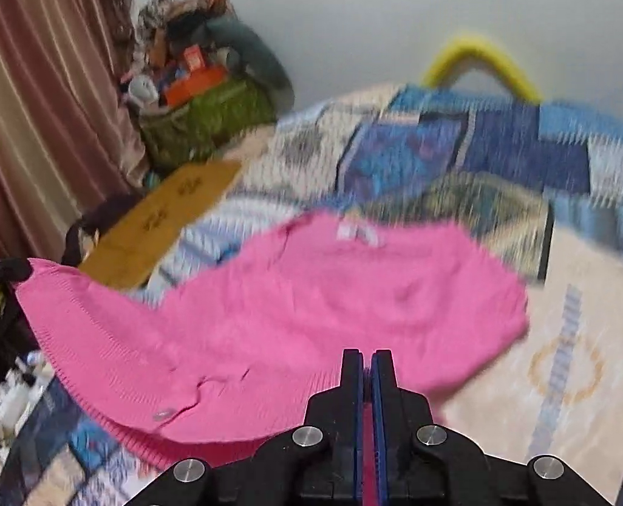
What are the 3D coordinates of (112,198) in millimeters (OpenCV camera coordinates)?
(-729, -201, 1220)

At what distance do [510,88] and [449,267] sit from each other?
120.8cm

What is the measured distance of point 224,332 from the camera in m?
0.33

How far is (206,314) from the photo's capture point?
361 mm

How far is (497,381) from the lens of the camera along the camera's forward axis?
22.6cm

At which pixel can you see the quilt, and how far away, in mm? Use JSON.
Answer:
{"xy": [585, 355], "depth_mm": 204}

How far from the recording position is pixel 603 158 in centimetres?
41.0

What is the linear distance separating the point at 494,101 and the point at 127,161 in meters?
1.73

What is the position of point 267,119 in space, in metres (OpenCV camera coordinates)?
(-0.229, -0.661, 1.776)

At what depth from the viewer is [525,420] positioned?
197 millimetres

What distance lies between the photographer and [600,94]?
0.96 m

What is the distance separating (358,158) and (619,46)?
3.610 feet

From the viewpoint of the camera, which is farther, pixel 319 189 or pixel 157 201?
pixel 157 201

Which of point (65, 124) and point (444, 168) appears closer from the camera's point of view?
point (444, 168)

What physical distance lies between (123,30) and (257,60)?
36.11 inches

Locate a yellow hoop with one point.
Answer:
[481,57]

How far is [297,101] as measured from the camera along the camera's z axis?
173.2 centimetres

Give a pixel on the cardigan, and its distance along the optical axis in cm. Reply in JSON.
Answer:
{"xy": [311, 306], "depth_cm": 31.2}

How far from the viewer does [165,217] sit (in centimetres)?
84.6
